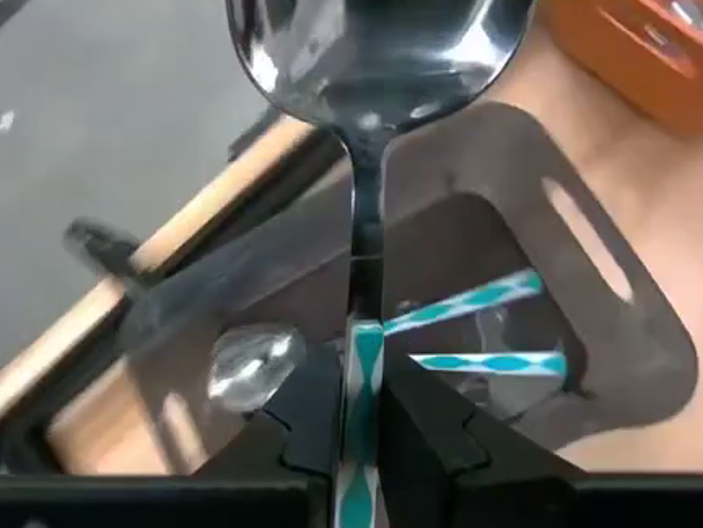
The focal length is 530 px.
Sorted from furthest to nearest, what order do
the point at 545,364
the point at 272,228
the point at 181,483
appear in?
1. the point at 272,228
2. the point at 545,364
3. the point at 181,483

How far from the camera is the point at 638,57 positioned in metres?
0.257

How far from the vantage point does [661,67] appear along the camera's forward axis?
0.249 m

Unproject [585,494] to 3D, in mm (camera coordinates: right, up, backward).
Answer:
(16, -16, -37)

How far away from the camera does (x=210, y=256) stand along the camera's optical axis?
0.935ft

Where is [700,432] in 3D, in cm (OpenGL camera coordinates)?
(16.4, -8.0, -25.9)

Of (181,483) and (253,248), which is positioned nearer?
(181,483)

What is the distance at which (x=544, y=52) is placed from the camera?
300 millimetres

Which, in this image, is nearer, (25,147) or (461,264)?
(461,264)

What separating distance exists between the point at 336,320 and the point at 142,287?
0.360ft

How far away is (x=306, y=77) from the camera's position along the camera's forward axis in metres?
0.077

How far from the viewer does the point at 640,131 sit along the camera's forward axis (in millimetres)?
287

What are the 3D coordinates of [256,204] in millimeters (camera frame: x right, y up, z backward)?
(-55, 34, -298)

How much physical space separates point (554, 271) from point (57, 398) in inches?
11.38

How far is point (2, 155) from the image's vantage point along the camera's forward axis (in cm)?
117.2

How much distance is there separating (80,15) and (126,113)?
290 mm

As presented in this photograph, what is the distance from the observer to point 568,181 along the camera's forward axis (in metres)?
0.286

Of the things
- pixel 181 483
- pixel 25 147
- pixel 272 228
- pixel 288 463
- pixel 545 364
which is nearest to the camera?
pixel 181 483

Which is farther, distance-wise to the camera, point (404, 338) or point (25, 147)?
point (25, 147)

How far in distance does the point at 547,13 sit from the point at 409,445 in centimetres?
28.6

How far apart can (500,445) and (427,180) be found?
23.7 cm

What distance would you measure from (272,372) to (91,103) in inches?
44.90

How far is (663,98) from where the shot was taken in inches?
10.58
